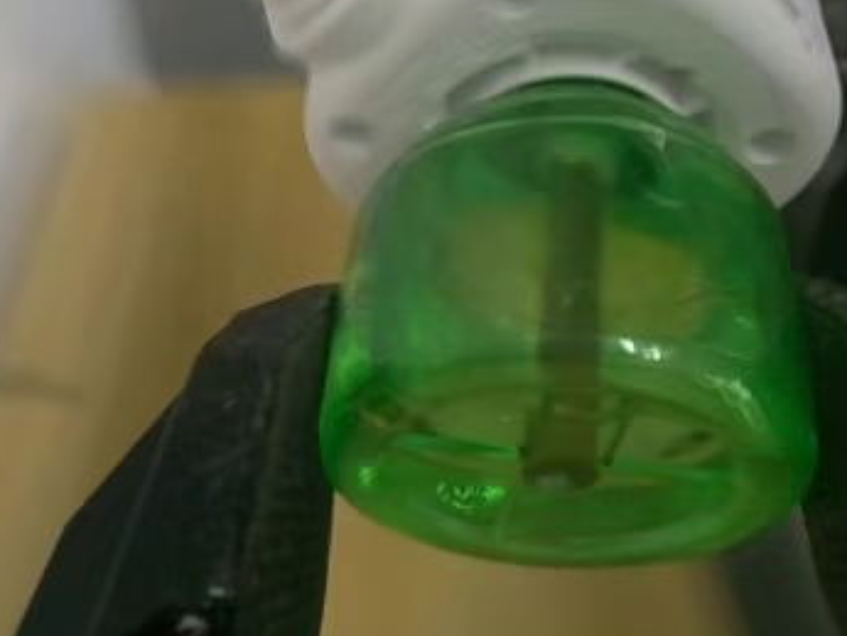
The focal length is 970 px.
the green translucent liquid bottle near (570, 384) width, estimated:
3.9 cm
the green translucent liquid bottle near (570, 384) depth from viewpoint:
7.5 cm
